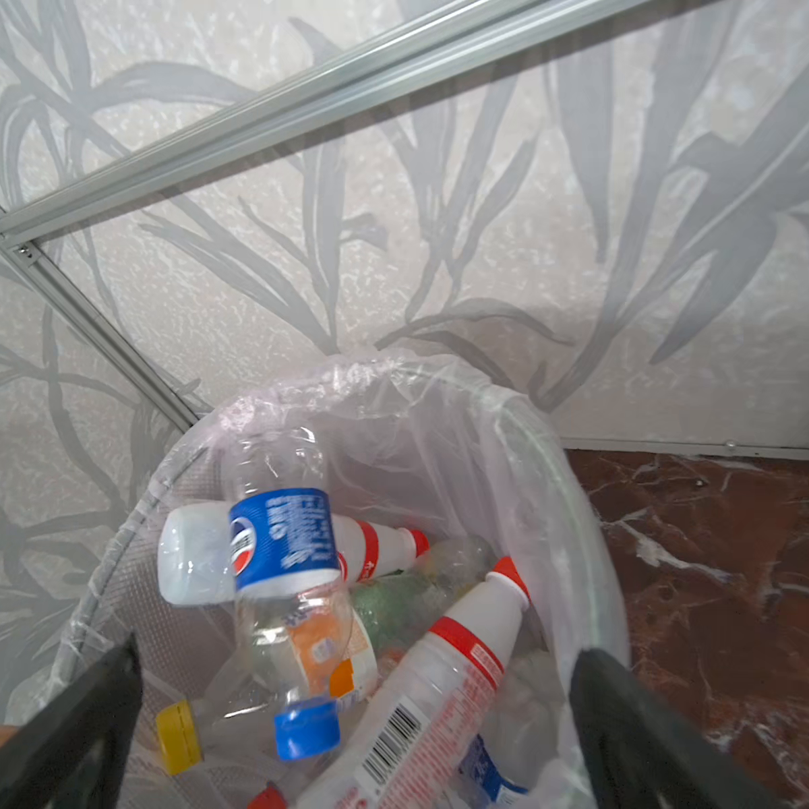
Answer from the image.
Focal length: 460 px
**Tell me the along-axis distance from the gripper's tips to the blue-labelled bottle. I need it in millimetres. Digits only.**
118

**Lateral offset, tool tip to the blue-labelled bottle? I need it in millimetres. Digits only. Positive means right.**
-29

